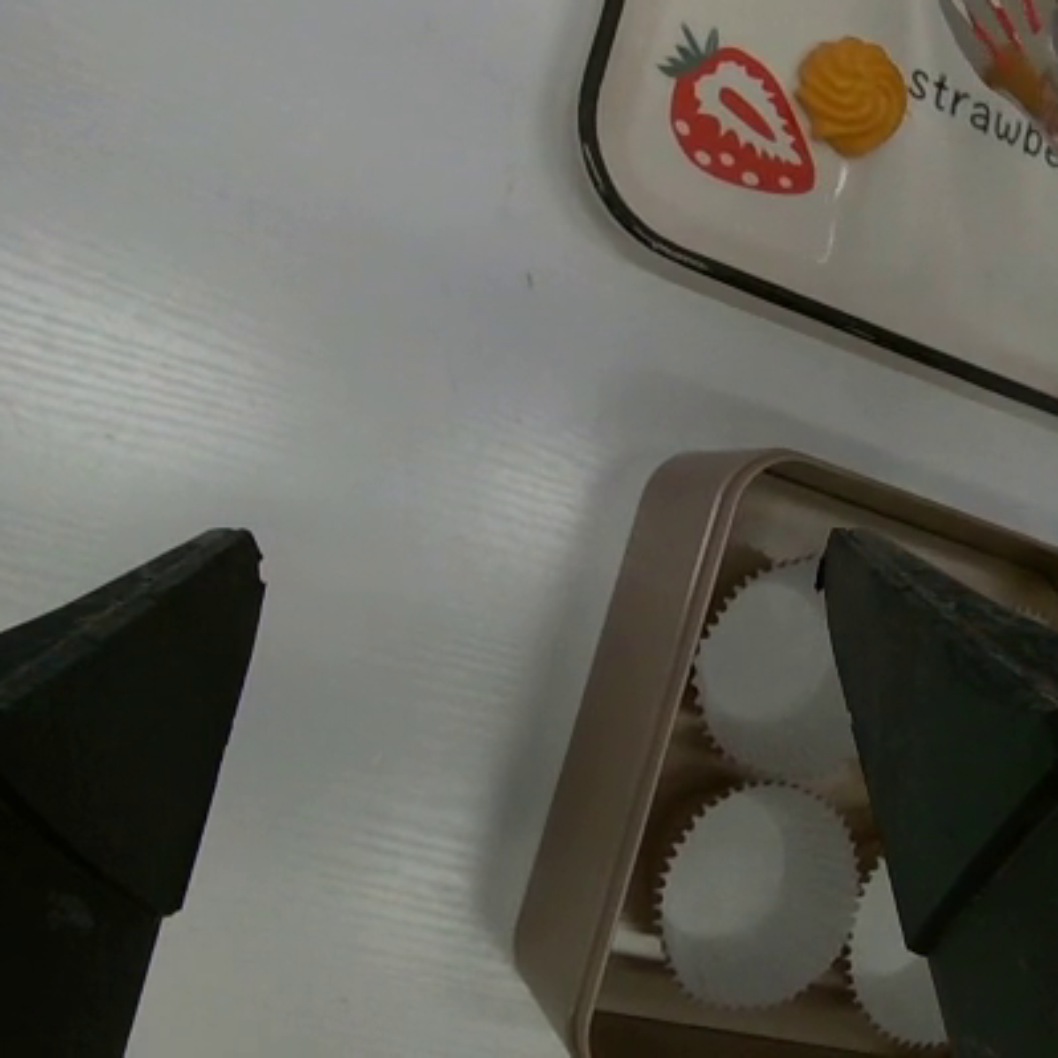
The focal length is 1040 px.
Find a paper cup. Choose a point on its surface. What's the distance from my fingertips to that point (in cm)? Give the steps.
Where the fingertips would meet: at (539, 549), depth: about 14.9 cm
Paper cup: at (764, 879), depth: about 34.3 cm
Forward = object depth - fingertip depth = 34.3 - 14.9 = 19.4 cm
Right of the fingertips: about 6.7 cm
Down from the fingertips: about 13.1 cm
Distance = sqrt(forward^2 + right^2 + down^2) = sqrt(19.4^2 + 6.7^2 + 13.1^2) = 24.3 cm
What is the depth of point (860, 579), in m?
0.132
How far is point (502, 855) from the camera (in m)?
0.322
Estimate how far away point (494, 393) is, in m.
0.325
